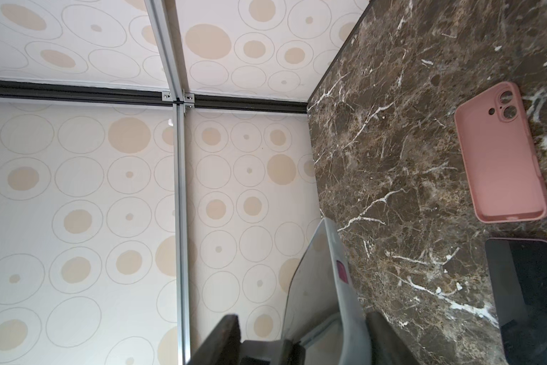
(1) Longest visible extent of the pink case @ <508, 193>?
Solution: It measures roughly 6.0 inches.
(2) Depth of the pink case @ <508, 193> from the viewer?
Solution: About 11.1 inches from the camera.
